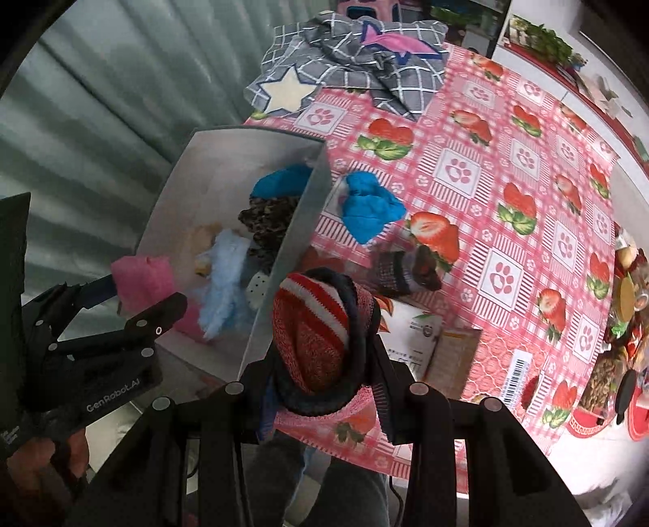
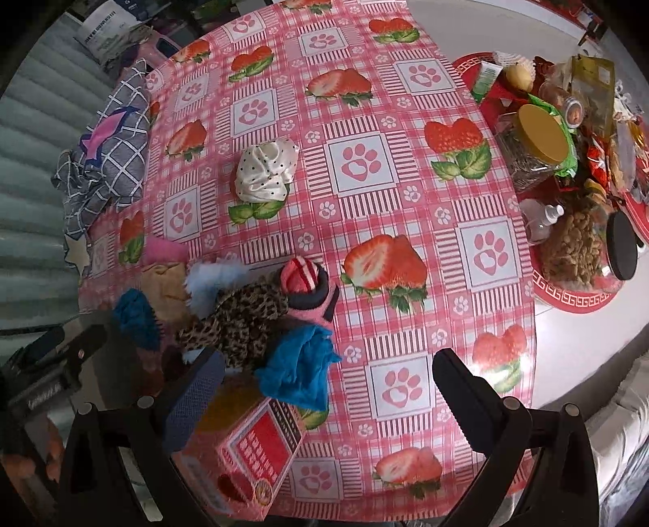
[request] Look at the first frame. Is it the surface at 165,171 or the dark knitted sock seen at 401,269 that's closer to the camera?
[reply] The dark knitted sock seen at 401,269
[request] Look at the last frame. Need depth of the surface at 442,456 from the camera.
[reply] 8.9 inches
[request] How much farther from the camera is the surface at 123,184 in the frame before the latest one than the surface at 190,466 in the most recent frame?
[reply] 15.0 inches
